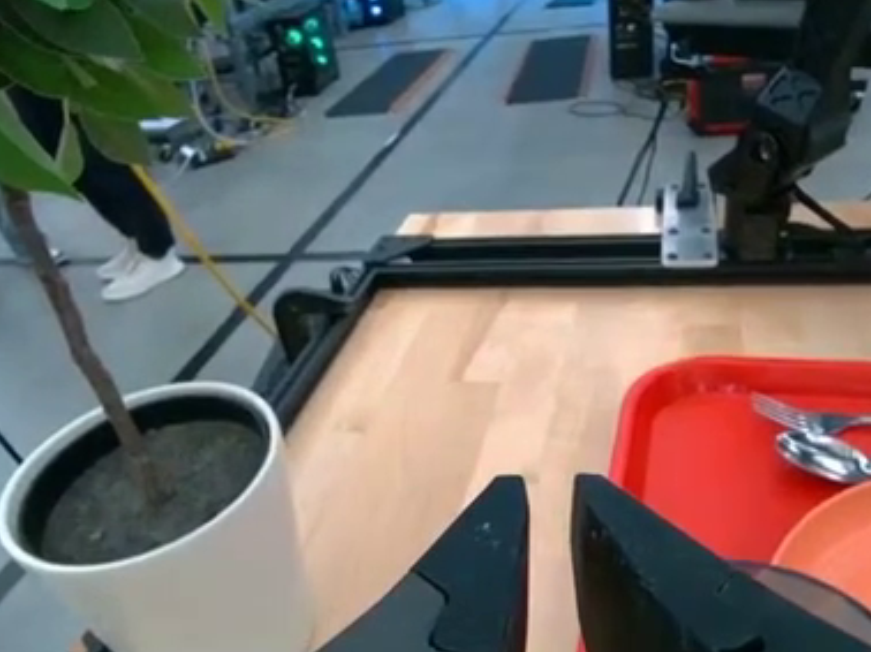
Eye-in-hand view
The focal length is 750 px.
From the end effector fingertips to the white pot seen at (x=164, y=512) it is 302 mm.
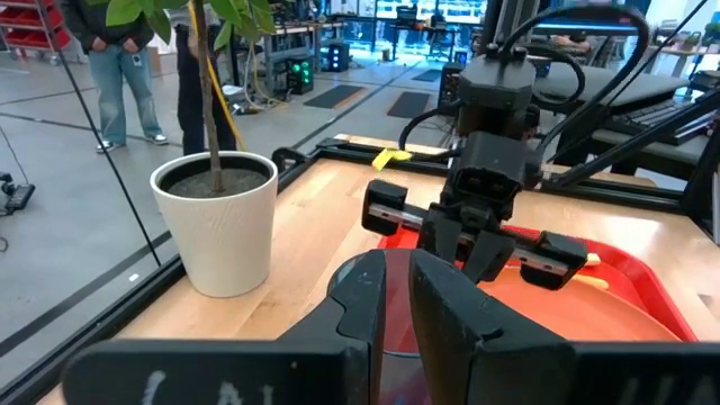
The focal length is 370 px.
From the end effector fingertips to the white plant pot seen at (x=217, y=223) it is 297 mm.
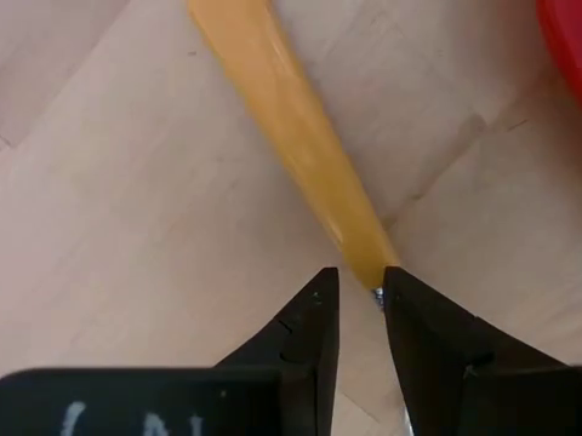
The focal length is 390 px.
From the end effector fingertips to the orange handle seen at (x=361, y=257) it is 9 mm.
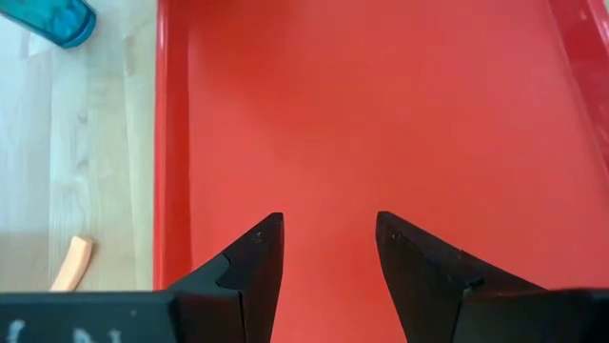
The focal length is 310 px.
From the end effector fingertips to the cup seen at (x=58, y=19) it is 402 mm.
